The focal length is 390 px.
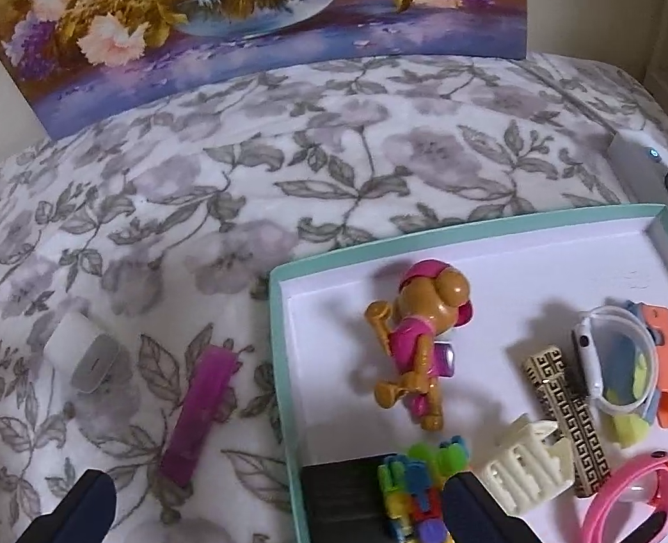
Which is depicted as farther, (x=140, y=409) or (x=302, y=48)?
(x=302, y=48)

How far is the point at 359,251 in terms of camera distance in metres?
0.215

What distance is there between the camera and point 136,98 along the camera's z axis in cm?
40.0

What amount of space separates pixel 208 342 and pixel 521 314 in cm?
18.8

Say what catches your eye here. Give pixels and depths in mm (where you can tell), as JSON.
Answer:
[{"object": "black adapter", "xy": [347, 511], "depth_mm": 142}, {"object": "pink band", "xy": [633, 511]}, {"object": "colourful block toy", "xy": [419, 500], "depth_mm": 119}, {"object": "purple hair clip", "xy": [199, 405], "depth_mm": 198}, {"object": "mint-rimmed tray", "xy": [285, 393], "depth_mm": 180}, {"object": "patterned clip", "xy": [567, 419], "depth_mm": 163}]

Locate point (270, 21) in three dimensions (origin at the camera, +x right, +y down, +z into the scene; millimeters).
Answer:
(-53, -266, 349)

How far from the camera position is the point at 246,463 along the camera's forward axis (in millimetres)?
186

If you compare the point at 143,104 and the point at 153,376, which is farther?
the point at 143,104

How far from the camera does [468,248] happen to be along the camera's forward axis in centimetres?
22.8

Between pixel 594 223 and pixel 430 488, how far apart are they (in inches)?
8.31

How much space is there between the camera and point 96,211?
29.4 cm

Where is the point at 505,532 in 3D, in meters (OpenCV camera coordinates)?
(0.042, 0.055, 0.069)

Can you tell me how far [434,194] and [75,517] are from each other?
0.873ft

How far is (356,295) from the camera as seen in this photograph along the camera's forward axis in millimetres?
230

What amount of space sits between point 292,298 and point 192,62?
0.318m

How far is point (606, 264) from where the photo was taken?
225 mm

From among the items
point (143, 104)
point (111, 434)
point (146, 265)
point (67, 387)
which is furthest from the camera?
point (143, 104)

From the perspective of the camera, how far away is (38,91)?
35.9 cm
